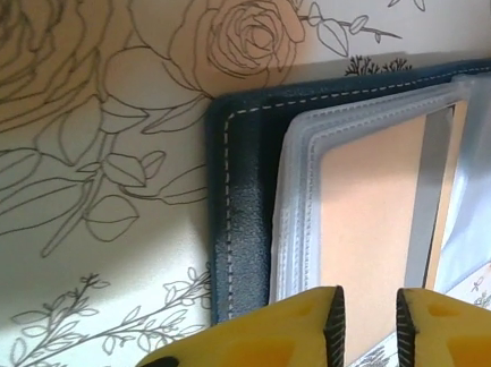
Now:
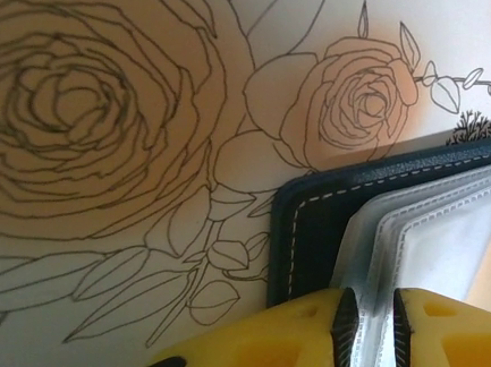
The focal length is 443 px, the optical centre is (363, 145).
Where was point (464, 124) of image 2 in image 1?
[355, 68]
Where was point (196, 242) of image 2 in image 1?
[90, 152]
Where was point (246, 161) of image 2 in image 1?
[136, 76]
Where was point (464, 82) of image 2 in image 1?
[350, 26]
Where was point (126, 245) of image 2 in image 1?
[15, 145]
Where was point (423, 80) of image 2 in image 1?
[308, 20]
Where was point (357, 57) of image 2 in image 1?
out of view
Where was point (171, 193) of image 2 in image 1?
[61, 98]
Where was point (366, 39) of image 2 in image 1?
out of view
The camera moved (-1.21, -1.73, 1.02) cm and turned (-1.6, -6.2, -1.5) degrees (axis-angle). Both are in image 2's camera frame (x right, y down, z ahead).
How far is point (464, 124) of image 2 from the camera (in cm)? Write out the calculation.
Same point in image 1: (355, 68)
Lens distortion: small
Corrected for the turn = (355, 68) rotated by (1.6, 6.2, 1.5) degrees = (405, 55)
Disparity in y = 55 - 124 = -69 px
Pixels from centre = 55 - 145 = -90 px
Depth = (focal length × move down - pixels from centre × move ahead) / disparity = (443 × (-1.73) - (-90) × 1.02) / (-69) = (-766.39 - (-91.8)) / (-69) = -674.59 / (-69) = 9.8 cm
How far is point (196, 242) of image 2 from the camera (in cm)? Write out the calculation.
Same point in image 1: (90, 152)
Lens distortion: small
Corrected for the turn = (90, 152) rotated by (1.6, 6.2, 1.5) degrees = (152, 133)
Disparity in y = 133 - 242 = -109 px
Pixels from centre = 133 - 145 = -12 px
Depth = (focal length × move down - pixels from centre × move ahead) / disparity = (443 × (-1.73) - (-12) × 1.02) / (-109) = (-766.39 - (-12.24)) / (-109) = -754.15 / (-109) = 6.9 cm
